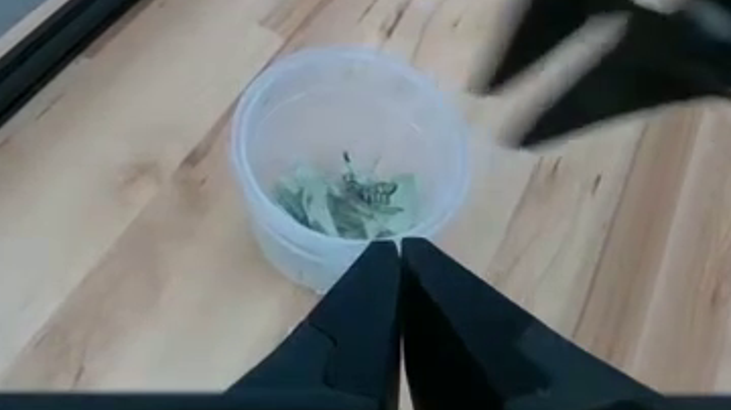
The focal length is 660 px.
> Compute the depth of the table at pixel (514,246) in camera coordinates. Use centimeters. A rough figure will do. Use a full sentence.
From the viewpoint of this photo, the table at pixel (514,246) is 37 centimeters away.
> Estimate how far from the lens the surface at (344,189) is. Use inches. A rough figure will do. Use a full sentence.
The surface at (344,189) lies at roughly 14 inches from the camera.
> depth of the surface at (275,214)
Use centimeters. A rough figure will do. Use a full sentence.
Measured from the camera, the surface at (275,214) is 27 centimeters away.
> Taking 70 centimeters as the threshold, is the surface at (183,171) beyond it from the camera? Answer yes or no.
no
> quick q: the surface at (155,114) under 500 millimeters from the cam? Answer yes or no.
yes
